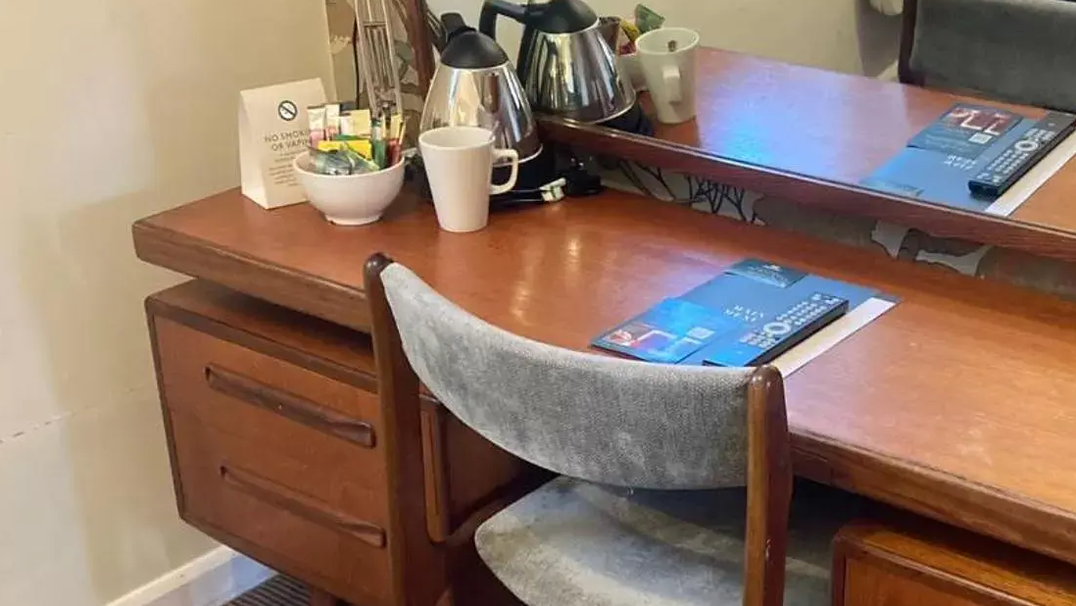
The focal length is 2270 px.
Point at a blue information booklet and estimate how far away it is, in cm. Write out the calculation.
Pixel: (735, 317)
Endpoints: (599, 347), (872, 289)
Size in pixels = √((872 − 599)² + (347 − 289)²) = 279 px
Physical size ≈ 33.6 cm
Depth = focal length × physical size ÷ size in pixels = 2270 × 33.6 ÷ 279 = 273.4 cm
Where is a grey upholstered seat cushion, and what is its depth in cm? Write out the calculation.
Pixel: (658, 566)
Endpoints: (476, 550), (830, 579)
Size in pixels = √((830 − 476)² + (579 − 550)²) = 355 px
Physical size ≈ 42.4 cm
Depth = focal length × physical size ÷ size in pixels = 2270 × 42.4 ÷ 355 = 271.1 cm
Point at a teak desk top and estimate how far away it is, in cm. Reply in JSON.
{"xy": [908, 389], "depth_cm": 259.5}
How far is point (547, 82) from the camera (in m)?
3.17
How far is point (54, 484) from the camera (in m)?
3.32
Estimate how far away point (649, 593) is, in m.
2.66
